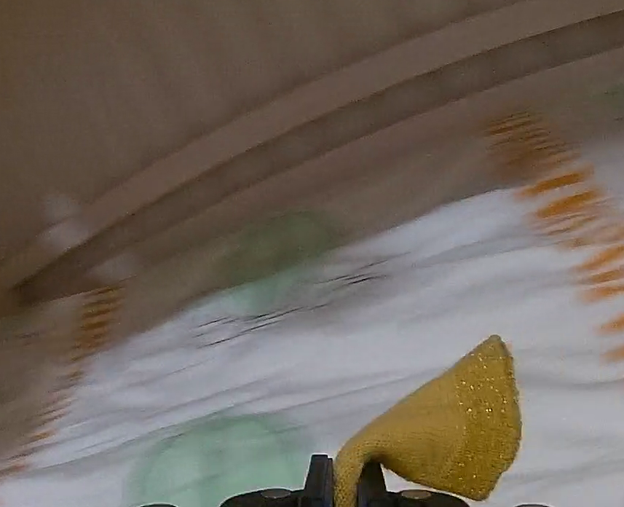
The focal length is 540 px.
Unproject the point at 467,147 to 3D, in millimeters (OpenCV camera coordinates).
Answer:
(236, -169, 810)

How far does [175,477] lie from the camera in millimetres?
470

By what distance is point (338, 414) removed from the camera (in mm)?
429

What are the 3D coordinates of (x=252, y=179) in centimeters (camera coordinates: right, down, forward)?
(-12.1, -15.2, 109.7)

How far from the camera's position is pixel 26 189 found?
46.85 inches

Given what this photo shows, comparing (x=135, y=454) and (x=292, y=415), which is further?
(x=135, y=454)

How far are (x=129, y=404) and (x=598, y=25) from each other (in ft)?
3.305

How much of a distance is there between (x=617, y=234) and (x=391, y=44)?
0.649 meters

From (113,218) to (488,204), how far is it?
835mm

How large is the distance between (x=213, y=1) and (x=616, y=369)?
94.5 centimetres

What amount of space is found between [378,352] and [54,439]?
0.519m

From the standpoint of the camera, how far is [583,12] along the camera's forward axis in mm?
823

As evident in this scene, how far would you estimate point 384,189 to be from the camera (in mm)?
831

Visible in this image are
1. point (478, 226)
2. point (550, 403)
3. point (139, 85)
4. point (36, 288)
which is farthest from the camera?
point (36, 288)

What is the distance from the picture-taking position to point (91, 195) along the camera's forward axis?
3.860 feet

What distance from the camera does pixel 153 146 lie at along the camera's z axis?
3.639 feet

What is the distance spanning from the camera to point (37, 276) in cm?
126.0

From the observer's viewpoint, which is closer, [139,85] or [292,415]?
[292,415]

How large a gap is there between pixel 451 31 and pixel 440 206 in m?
0.398

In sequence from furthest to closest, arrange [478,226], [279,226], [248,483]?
[279,226] → [478,226] → [248,483]

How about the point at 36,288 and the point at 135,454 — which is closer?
the point at 135,454

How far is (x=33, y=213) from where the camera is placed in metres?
1.217

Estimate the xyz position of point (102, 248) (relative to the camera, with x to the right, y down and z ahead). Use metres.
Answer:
(-0.489, -0.023, 1.208)
